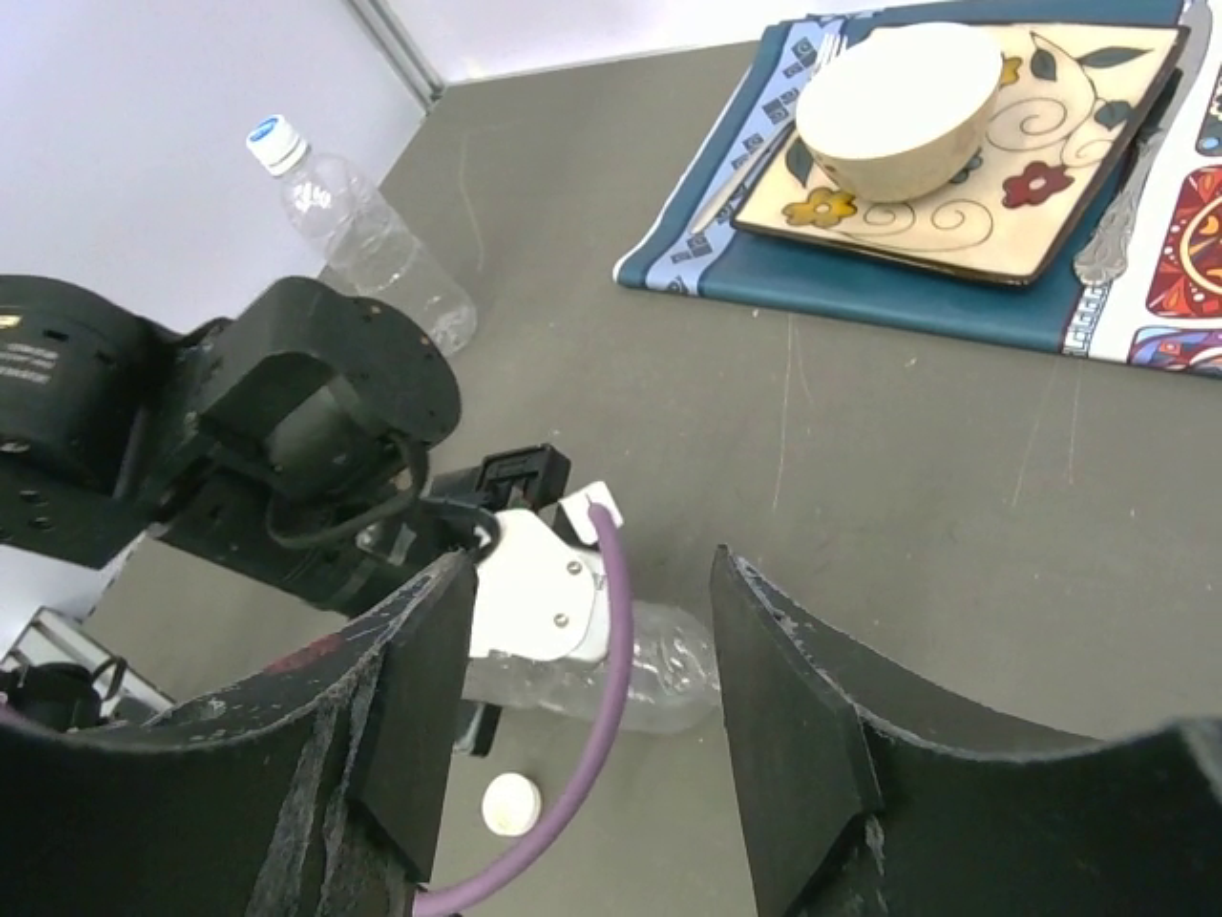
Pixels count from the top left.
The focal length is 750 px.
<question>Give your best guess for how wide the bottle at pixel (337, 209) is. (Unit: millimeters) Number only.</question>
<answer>61</answer>
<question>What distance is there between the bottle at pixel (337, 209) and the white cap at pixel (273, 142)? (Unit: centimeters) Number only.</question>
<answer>6</answer>
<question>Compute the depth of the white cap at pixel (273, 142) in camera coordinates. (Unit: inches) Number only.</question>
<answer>19</answer>
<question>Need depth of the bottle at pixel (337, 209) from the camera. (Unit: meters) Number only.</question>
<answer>0.52</answer>
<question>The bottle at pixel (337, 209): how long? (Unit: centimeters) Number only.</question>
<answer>22</answer>
